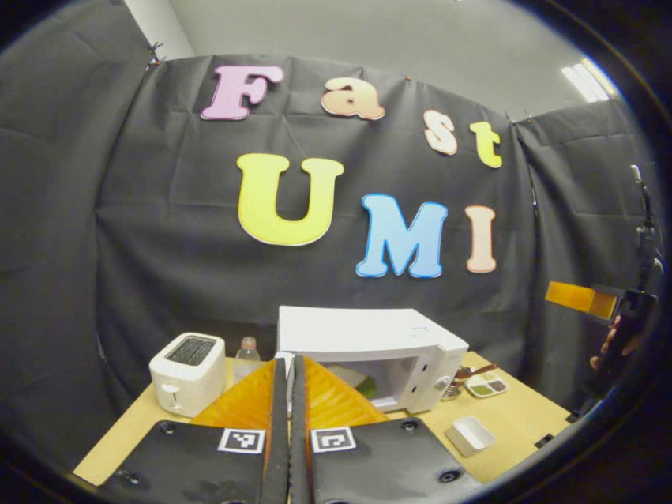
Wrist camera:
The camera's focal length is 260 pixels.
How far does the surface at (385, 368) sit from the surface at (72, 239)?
~1.021 m

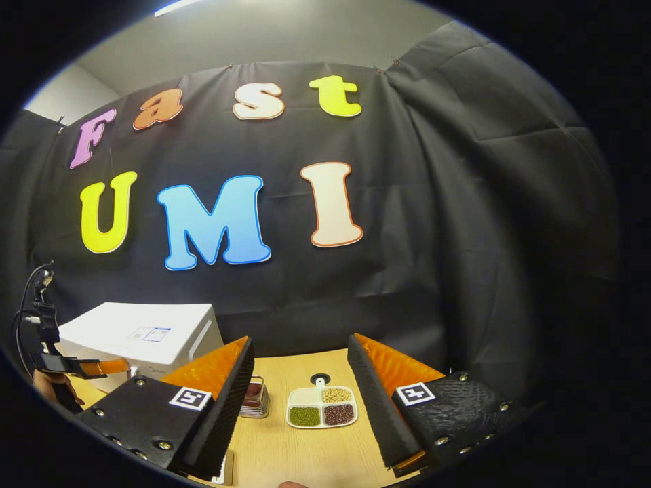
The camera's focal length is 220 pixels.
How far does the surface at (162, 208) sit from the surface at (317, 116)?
~0.659 m

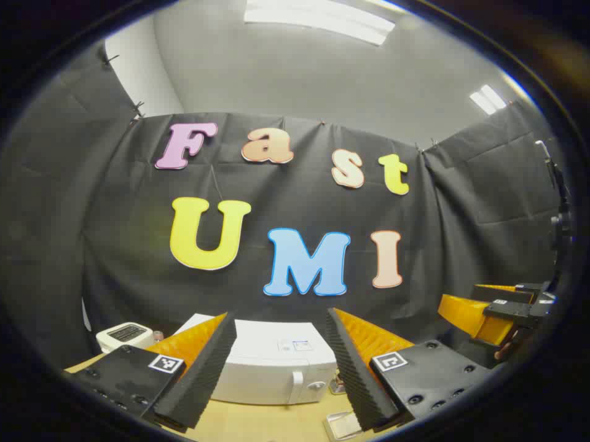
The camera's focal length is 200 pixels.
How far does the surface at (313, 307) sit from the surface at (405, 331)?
~0.553 m

